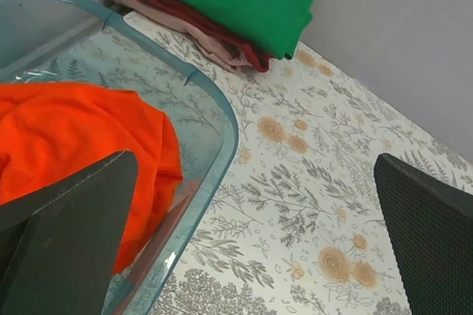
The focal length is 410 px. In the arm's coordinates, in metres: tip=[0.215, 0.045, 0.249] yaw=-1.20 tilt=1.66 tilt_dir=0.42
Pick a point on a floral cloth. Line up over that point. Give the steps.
Floral cloth: at (286, 273)
Spot straight below the gripper: (130, 304)
Gap right in the picture ≈ 0.162 m
Gap up in the picture ≈ 0.084 m
Picture right, in the arm's axes = (cos(yaw), sin(yaw)) = (cos(-1.20), sin(-1.20)) = (0.362, -0.932)
Picture up, in the arm's axes = (-sin(yaw), cos(yaw)) = (0.932, 0.362)
Move = gap right · picture right + gap up · picture up = 0.162 · (0.362, -0.932) + 0.084 · (0.932, 0.362) = (0.137, -0.121) m
Goal = tip + move = (0.215, 0.045) + (0.137, -0.121) = (0.352, -0.076) m
Length of the move = √(0.137² + (-0.121)²) = 0.183 m
Lined up before moving (within 0.02 m)? 0.183 ≥ 0.02, so no
